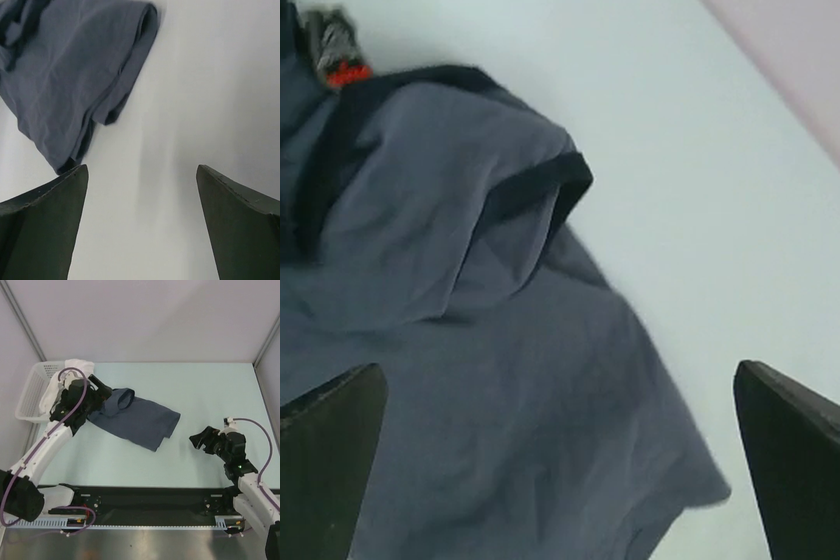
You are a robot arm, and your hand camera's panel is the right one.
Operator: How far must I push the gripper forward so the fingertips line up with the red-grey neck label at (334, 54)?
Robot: That'd be 0.211 metres.
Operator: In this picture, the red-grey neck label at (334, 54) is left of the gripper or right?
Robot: Confirmed: left.
